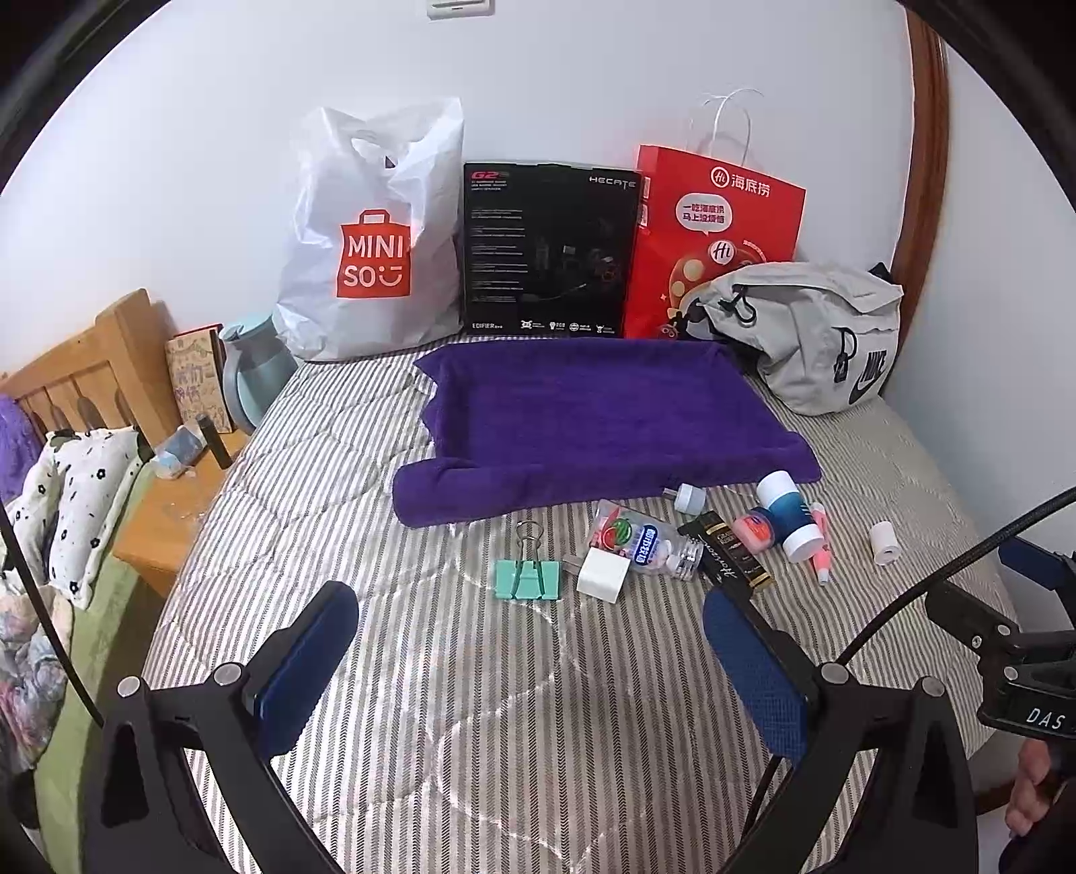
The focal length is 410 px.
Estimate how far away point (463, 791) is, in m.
0.171
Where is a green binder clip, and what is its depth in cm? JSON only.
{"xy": [528, 579], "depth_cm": 26.6}
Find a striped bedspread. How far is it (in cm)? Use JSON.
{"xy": [471, 727], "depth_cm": 20.1}
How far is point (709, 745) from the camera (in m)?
0.187
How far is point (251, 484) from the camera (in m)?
0.330
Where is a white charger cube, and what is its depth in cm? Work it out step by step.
Location: (604, 573)
Endpoints: (581, 567), (623, 582)
Apparent size = √((623 - 581)² + (582 - 567)²) = 45 px
Real size ≈ 2.9 cm
Distance = focal length × real size / apparent size = 410 × 2.9 / 45 = 26.4 cm
